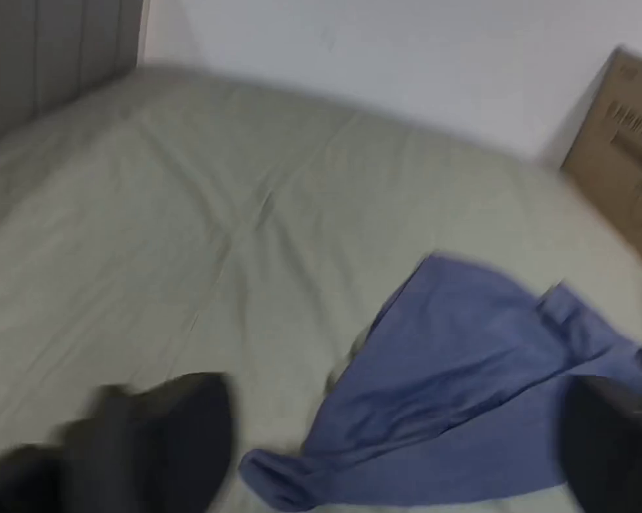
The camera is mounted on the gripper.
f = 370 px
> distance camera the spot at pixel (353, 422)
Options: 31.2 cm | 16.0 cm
31.2 cm
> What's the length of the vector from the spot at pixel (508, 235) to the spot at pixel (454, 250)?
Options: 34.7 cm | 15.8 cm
15.8 cm
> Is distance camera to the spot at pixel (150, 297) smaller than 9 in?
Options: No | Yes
No
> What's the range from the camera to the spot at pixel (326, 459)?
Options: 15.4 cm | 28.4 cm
28.4 cm
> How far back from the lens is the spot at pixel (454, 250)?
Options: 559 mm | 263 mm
559 mm
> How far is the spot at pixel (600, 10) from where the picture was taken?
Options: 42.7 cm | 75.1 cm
75.1 cm
